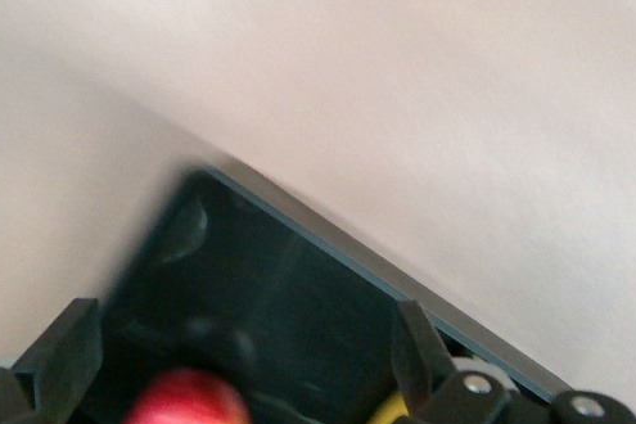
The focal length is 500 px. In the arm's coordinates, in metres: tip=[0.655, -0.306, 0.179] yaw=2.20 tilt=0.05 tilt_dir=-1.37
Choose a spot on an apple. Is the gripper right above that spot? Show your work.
Apple: pixel (189, 404)
Where the gripper would land: (274, 212)
Error right in the picture ≈ -0.050 m
Error up in the picture ≈ -0.105 m
Picture right, in the arm's axes = (cos(yaw), sin(yaw)) = (cos(2.20), sin(2.20)) = (-0.589, 0.808)
Picture up, in the arm's axes = (-sin(yaw), cos(yaw)) = (-0.808, -0.589)
Move = error right · picture right + error up · picture up = -0.050 · (-0.589, 0.808) + (-0.105) · (-0.808, -0.589) = (0.114, 0.021) m
Goal = tip + move = (0.655, -0.306) + (0.114, 0.021) = (0.769, -0.285) m
Distance to move = √(0.114² + 0.021²) = 0.116 m
Lined up (within 0.02 m)? 0.116 ≥ 0.02, so no
